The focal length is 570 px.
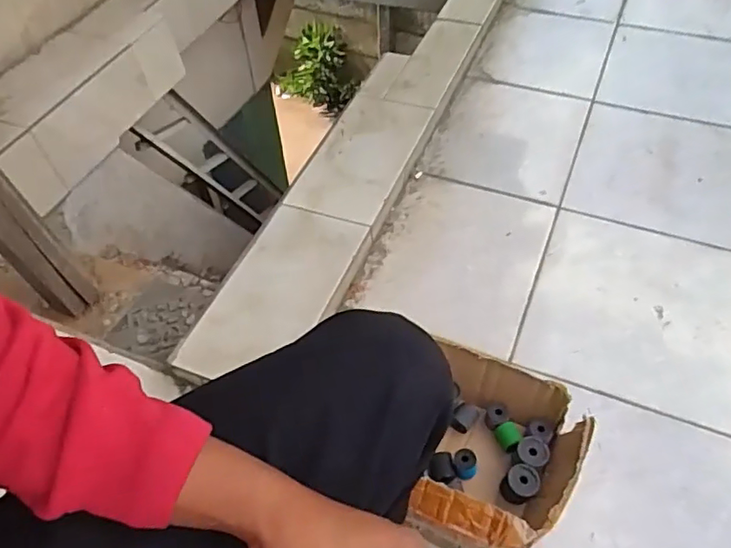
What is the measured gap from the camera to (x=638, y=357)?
0.978m

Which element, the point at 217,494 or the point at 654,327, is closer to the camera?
the point at 217,494

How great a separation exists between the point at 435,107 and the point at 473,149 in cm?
13.9

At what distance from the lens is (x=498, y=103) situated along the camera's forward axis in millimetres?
1453

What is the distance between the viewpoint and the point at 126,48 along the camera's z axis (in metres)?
1.656

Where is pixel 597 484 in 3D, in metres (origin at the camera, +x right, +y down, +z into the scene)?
(0.347, 0.314, 0.851)

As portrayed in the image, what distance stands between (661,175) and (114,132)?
1603 mm

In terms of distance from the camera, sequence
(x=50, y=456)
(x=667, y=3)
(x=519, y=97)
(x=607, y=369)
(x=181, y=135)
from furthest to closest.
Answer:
(x=181, y=135) → (x=667, y=3) → (x=519, y=97) → (x=607, y=369) → (x=50, y=456)

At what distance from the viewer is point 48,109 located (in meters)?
1.465

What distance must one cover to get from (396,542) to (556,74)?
1.462 metres

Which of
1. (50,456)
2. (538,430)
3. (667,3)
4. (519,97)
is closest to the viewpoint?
(50,456)

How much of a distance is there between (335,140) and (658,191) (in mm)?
716

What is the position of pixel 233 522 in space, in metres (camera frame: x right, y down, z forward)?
(-0.083, 0.158, 0.361)

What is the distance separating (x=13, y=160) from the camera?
1417 millimetres

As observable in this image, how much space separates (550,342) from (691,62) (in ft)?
3.309

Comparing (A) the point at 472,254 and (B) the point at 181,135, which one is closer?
(A) the point at 472,254

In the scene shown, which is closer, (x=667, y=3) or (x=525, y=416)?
(x=525, y=416)

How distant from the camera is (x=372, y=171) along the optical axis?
1189mm

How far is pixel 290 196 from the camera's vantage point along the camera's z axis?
118.7cm

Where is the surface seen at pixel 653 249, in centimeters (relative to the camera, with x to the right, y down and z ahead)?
(56.7, -4.9, 112.3)

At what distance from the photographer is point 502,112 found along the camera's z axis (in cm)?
143.0

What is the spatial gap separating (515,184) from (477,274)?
28.6 cm

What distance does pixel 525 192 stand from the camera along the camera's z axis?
4.094 ft
